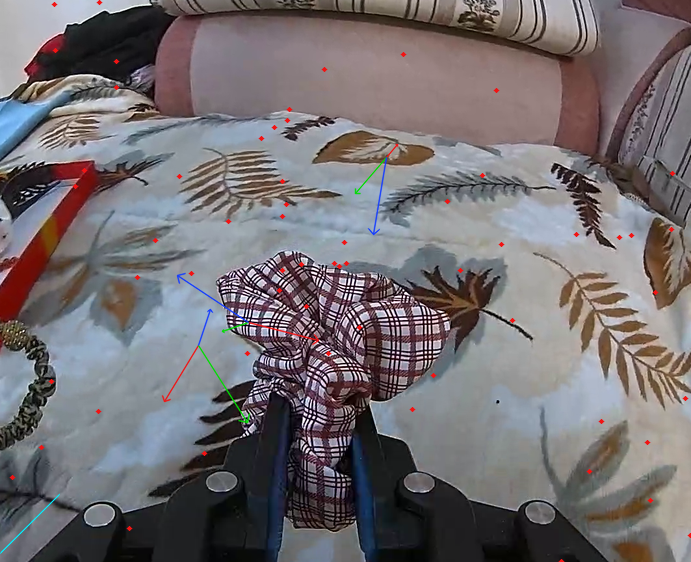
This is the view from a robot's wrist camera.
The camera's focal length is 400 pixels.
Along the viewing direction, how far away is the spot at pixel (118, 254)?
29.1cm
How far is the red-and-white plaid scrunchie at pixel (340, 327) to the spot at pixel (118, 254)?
25.8cm
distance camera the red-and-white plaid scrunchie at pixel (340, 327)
11.4cm
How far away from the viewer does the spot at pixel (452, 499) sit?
7.2cm
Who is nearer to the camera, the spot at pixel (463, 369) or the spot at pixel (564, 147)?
the spot at pixel (463, 369)
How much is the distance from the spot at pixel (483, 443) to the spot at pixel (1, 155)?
72.0cm
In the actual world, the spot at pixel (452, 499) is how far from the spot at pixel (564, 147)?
68.3cm
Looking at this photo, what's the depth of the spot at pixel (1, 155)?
43.2cm
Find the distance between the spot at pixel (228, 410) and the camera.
19.5cm
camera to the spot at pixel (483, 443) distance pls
19.1cm
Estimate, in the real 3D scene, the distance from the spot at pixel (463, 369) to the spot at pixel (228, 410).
14.0cm
